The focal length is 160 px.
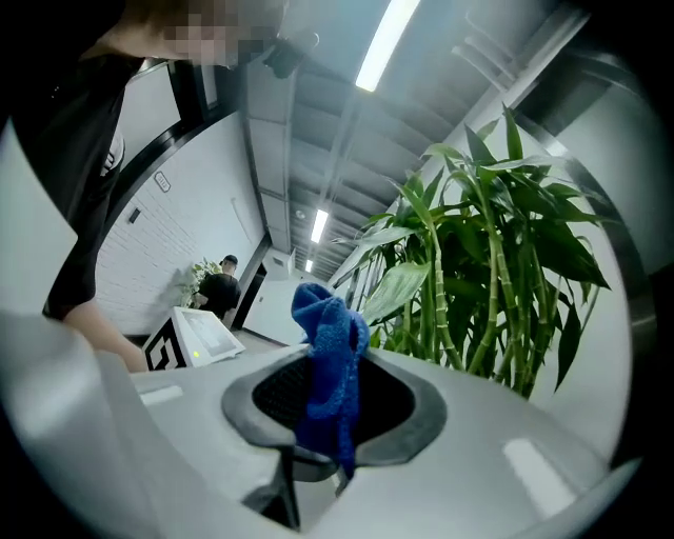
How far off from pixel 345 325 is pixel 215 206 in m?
3.020

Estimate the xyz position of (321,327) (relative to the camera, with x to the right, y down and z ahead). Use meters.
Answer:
(-0.010, 0.034, 0.089)

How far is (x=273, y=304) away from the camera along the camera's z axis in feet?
17.250

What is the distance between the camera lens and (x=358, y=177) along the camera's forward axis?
7.324ft

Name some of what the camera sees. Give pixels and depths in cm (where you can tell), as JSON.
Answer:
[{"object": "person", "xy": [219, 287]}, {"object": "plant", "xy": [484, 264]}, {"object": "cloth", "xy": [329, 370], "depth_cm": 8.1}]

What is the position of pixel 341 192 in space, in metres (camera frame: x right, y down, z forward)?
(0.046, -1.338, 2.602)

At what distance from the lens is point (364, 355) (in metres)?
0.085

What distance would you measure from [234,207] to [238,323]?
421.5 centimetres

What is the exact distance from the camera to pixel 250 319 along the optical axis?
197.23 inches

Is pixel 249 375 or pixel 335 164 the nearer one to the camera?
pixel 249 375

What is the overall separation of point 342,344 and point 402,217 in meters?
0.360

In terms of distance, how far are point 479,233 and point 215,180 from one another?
2916 mm

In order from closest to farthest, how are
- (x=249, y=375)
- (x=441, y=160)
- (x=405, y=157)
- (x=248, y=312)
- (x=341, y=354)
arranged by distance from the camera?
(x=249, y=375)
(x=341, y=354)
(x=441, y=160)
(x=405, y=157)
(x=248, y=312)

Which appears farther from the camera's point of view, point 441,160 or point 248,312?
point 248,312

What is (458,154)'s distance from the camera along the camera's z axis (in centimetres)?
37.0

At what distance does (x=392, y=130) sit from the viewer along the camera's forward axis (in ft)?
4.803

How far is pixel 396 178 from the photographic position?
2.041 m

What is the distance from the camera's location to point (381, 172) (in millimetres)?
2034
